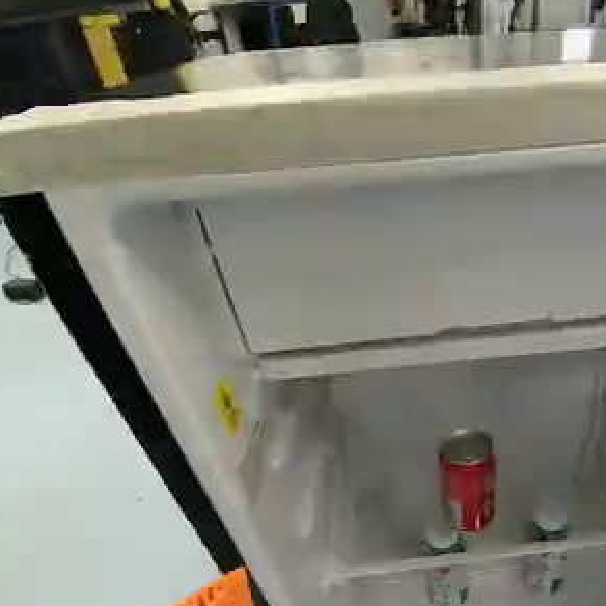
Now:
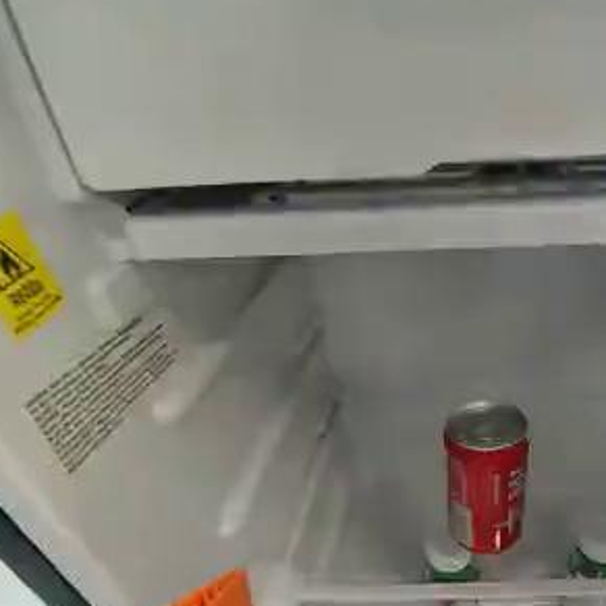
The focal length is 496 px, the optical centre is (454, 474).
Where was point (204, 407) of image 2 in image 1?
[288, 454]
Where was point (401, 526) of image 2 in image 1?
[396, 518]
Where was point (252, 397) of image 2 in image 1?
[305, 440]
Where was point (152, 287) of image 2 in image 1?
[266, 393]
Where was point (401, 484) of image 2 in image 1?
[394, 485]
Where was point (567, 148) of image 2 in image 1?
[507, 317]
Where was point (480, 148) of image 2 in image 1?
[463, 320]
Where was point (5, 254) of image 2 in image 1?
[226, 397]
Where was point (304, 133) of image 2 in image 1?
[372, 320]
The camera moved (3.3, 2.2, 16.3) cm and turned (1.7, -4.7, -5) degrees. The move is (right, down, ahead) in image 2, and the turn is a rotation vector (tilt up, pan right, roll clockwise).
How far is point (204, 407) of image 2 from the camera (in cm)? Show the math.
Same point in image 1: (288, 454)
Lens distortion: small
With the camera's turn undone = (288, 454) rotated by (-1.7, 4.7, 5) degrees = (334, 457)
Shift in x = 334 − 204 = 130 px
Pixels from centre = 334 − 454 = -120 px
Depth = (focal length × move right − pixels from centre × move ahead) ÷ shift = (496 × 3.3 − (-120) × 16.3) ÷ 130 = (1636.8 − (-1956)) ÷ 130 = 3592.8 ÷ 130 = 27.6 cm
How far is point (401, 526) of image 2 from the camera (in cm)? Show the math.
Same point in image 1: (396, 518)
Lens distortion: small
With the camera's turn undone = (396, 518) rotated by (-1.7, 4.7, 5) degrees = (433, 529)
Shift in x = 433 − 401 = 32 px
Pixels from centre = 433 − 454 = -21 px
Depth = (focal length × move right − pixels from centre × move ahead) ÷ shift = (496 × 3.3 − (-21) × 16.3) ÷ 32 = (1636.8 − (-342.3)) ÷ 32 = 1979.1 ÷ 32 = 61.8 cm
